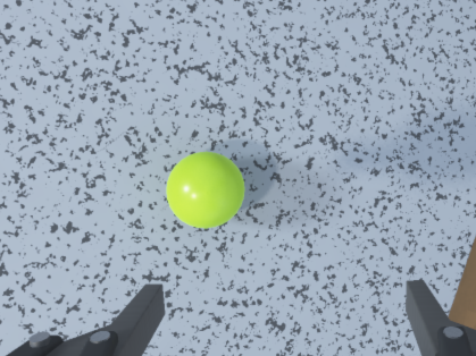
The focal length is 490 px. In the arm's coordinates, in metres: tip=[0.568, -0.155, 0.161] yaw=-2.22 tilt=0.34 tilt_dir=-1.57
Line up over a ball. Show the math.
Ball: pixel (205, 189)
Spot straight below the gripper: (231, 226)
Error right in the image ≈ -0.018 m
Error up in the image ≈ 0.027 m
Image right, in the arm's axes = (cos(yaw), sin(yaw)) = (cos(-2.22), sin(-2.22)) = (-0.605, -0.797)
Image up, in the arm's axes = (-sin(yaw), cos(yaw)) = (0.797, -0.605)
Move = error right × image right + error up × image up = -0.018 × (-0.605, -0.797) + 0.027 × (0.797, -0.605) = (0.032, -0.002) m
New position = tip + move = (0.568, -0.155) + (0.032, -0.002) = (0.600, -0.157) m
Length of the move = √(0.032² + (-0.002)²) = 0.032 m
Lined up before moving (within 0.02 m)? 0.032 ≥ 0.02, so no
